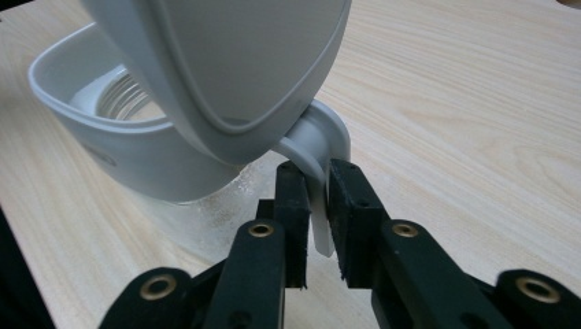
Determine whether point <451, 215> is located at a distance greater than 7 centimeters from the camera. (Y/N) Y.
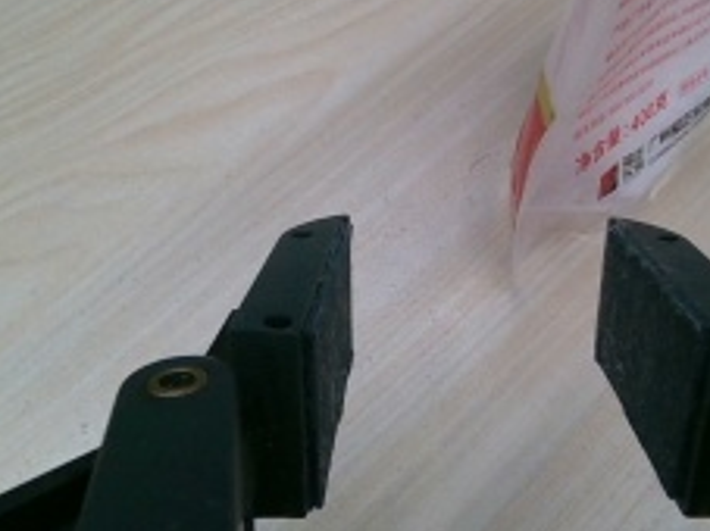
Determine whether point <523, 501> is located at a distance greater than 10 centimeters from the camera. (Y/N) Y.
